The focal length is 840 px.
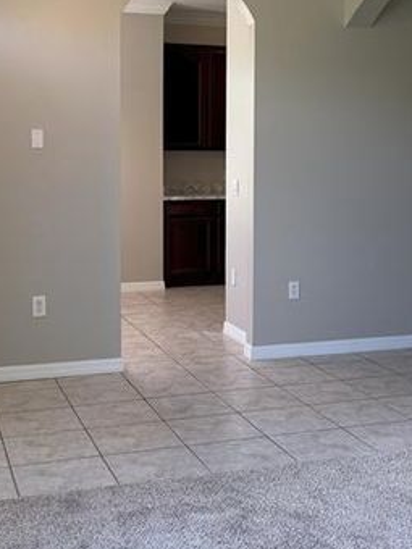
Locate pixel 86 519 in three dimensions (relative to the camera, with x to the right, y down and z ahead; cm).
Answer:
(-43, 87, 320)

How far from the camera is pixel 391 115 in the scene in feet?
18.5

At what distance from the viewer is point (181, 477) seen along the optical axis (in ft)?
11.8

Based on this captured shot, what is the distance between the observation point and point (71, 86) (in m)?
4.98

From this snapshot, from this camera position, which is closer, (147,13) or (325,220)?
(325,220)

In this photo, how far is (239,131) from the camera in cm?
565

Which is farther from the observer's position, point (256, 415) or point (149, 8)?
point (149, 8)

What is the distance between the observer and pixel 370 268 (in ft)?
18.8

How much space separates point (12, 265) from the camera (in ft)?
16.5

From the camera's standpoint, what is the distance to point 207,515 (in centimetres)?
322

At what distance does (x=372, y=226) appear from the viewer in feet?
18.7

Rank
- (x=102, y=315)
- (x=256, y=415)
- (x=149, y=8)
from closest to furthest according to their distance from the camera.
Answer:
1. (x=256, y=415)
2. (x=102, y=315)
3. (x=149, y=8)

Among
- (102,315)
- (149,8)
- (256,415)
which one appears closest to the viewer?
(256,415)

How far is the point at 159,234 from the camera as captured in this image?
8250mm

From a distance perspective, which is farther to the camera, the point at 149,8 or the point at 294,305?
the point at 149,8

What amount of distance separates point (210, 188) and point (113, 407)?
15.6 feet

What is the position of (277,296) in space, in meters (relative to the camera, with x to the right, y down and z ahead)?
(0.46, 0.13, 5.56)

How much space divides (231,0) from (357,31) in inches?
34.4

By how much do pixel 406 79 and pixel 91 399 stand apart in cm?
296

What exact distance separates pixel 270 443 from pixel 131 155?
15.0ft

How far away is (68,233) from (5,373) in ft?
2.93

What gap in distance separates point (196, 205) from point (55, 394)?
152 inches

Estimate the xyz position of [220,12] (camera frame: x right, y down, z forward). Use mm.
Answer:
(149, -2717, 8498)
